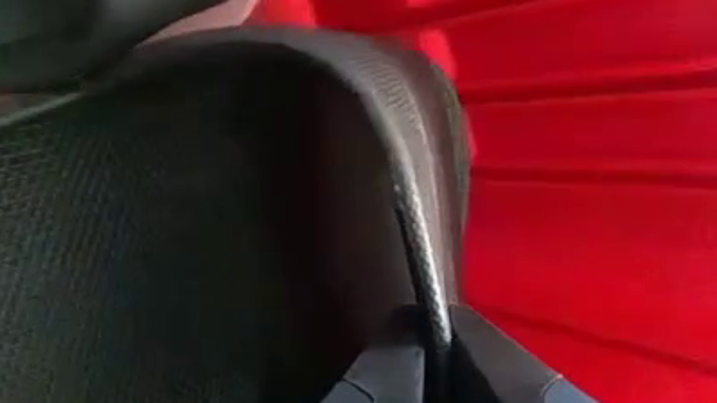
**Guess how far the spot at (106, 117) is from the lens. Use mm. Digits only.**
142

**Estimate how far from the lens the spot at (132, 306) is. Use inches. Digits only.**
5.8

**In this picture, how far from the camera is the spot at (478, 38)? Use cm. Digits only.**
20.2

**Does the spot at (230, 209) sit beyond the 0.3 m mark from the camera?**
No.

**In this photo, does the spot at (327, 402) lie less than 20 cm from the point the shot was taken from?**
Yes.

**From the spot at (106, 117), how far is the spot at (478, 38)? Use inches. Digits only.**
4.9

